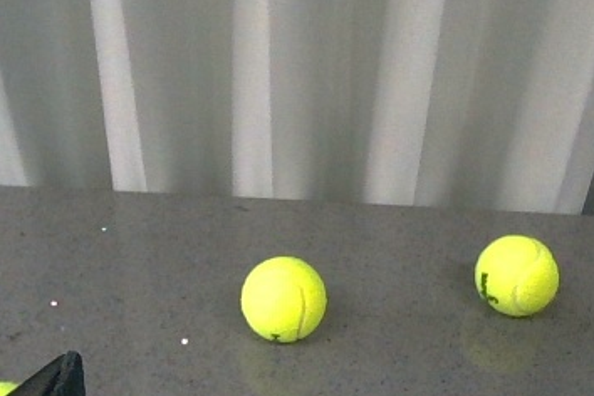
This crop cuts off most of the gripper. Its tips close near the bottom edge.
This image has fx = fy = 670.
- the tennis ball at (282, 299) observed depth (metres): 0.507
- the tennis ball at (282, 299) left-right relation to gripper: left
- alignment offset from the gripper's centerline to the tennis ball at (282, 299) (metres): left 0.015; down 0.222
